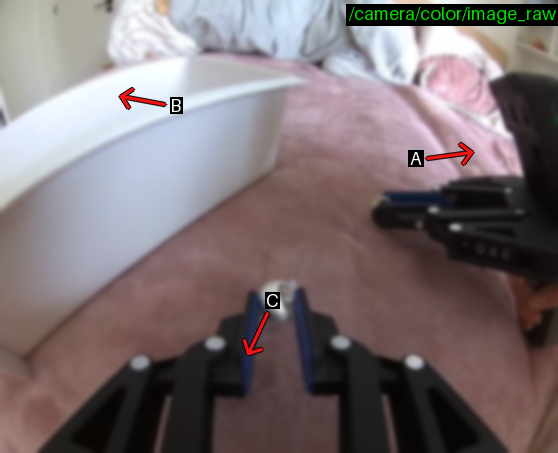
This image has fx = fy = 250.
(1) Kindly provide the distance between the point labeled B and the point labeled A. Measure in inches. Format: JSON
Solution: {"result_in": 19.4}
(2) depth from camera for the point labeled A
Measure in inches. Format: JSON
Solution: {"result_in": 11.6}
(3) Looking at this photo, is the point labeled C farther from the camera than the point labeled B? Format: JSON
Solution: {"result": false}
